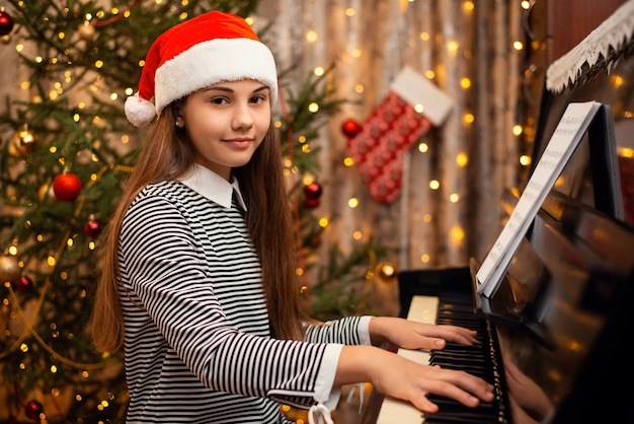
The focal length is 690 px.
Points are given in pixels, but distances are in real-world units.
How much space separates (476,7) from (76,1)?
180cm

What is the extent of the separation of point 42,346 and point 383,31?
2.04 metres

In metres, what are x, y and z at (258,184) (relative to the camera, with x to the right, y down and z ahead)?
(-0.14, -0.07, 1.61)

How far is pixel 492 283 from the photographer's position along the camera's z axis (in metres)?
1.16

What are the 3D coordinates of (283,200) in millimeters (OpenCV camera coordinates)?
(-81, -28, 1631)

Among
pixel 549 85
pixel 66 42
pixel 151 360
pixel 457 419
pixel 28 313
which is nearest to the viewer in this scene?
pixel 457 419

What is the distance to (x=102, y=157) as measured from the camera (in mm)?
2346

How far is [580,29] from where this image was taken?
2.09 metres

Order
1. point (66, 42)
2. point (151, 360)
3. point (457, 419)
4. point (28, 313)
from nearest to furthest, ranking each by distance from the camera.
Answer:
point (457, 419) → point (151, 360) → point (66, 42) → point (28, 313)

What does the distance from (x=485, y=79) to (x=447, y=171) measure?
46cm

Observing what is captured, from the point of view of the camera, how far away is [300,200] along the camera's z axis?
9.28ft

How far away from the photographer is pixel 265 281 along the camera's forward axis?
1506 mm

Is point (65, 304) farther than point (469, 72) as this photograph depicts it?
No

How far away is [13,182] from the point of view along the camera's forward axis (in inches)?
96.6

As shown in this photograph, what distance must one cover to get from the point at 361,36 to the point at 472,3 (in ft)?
1.77

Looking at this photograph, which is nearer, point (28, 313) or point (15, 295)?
point (15, 295)

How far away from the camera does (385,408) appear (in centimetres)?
103

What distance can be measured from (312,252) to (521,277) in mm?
1692

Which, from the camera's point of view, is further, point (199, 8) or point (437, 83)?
point (437, 83)

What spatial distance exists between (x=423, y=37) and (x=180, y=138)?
2020mm

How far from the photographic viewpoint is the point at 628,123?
1.17m

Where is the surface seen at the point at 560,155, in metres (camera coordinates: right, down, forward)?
(0.40, -0.09, 1.12)

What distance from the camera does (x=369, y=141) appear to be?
3.29 metres
